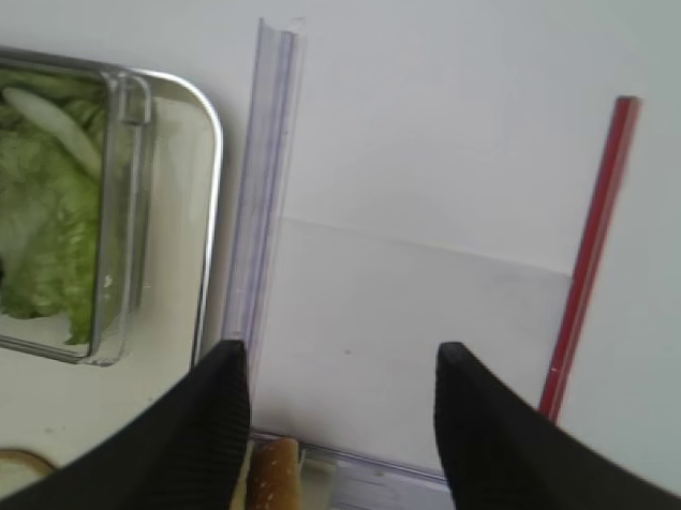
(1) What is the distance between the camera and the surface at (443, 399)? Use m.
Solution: It's 0.111 m away.
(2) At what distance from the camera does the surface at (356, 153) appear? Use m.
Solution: Looks like 0.265 m.
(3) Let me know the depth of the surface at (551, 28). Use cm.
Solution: Depth: 24.5 cm.
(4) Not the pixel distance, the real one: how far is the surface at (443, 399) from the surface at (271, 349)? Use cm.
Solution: My estimate is 19.2 cm.
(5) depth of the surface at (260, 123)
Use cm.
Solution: Looks like 26.6 cm.
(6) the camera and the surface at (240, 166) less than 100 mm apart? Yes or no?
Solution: no
